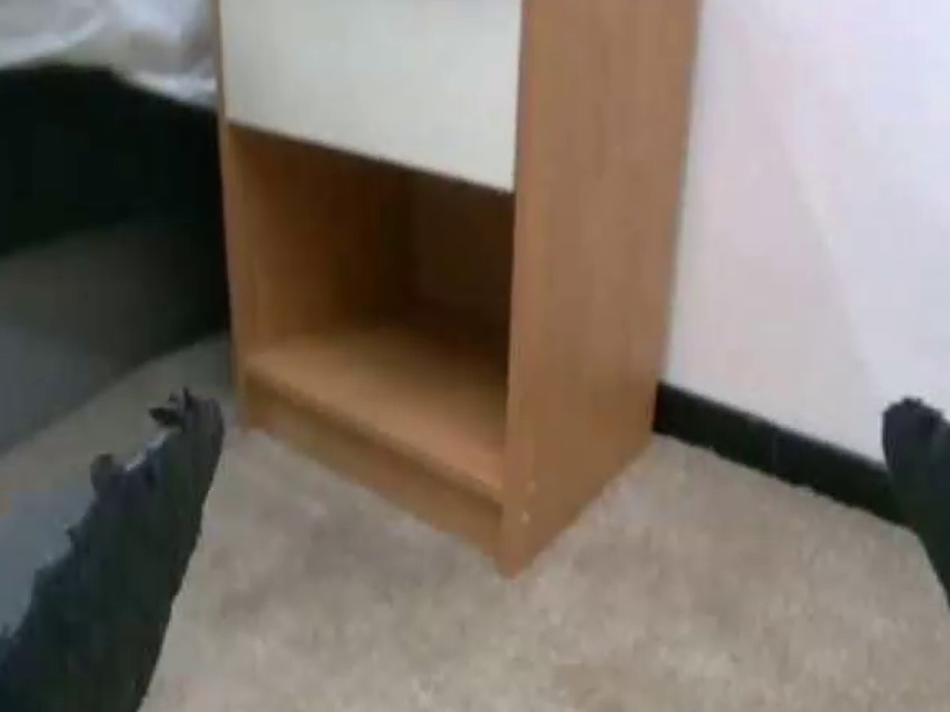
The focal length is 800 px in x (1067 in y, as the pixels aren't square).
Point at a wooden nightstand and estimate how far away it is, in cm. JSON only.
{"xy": [453, 74], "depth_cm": 66.1}
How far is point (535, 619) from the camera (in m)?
0.716
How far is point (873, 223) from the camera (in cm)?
81.1
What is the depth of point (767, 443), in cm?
91.9
